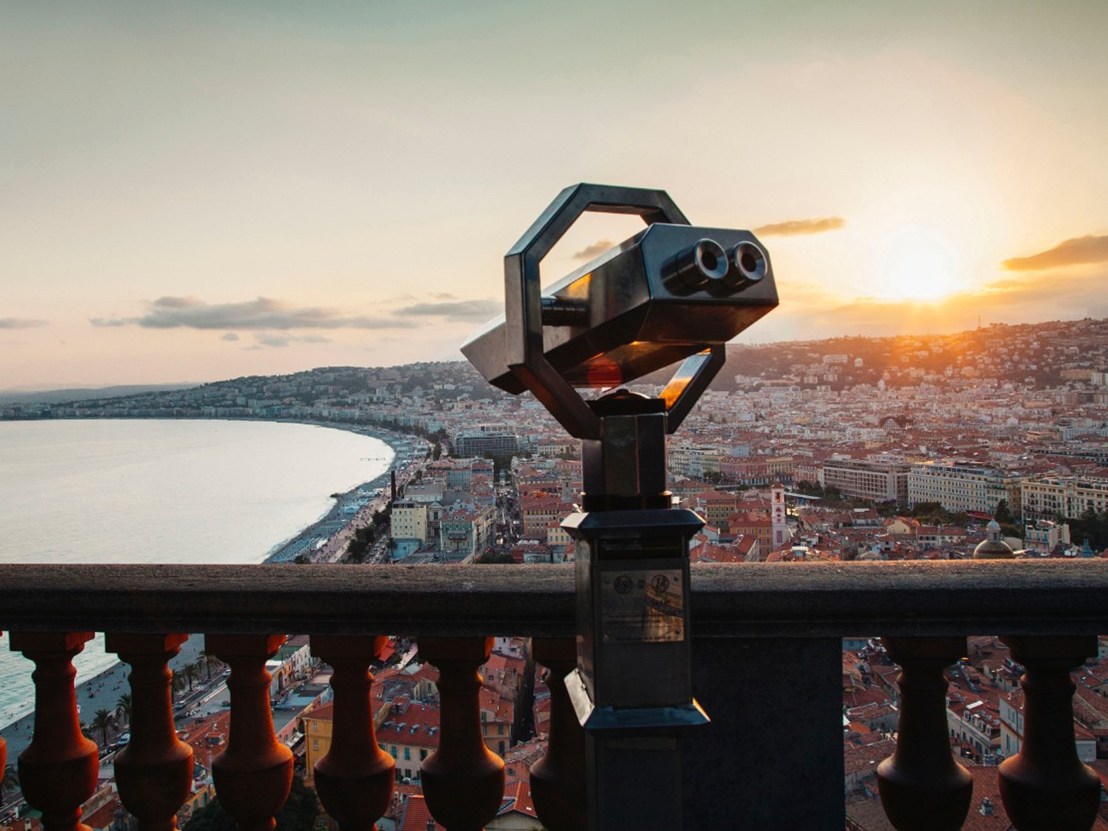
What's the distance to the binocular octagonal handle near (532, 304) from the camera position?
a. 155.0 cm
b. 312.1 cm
a
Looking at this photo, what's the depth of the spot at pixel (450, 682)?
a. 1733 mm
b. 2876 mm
a
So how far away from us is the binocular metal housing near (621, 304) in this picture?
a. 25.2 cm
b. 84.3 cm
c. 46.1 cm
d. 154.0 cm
d
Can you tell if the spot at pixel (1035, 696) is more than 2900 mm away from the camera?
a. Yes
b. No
b
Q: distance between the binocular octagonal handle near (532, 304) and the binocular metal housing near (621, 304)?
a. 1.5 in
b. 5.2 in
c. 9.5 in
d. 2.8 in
b
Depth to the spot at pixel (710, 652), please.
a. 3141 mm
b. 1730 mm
b
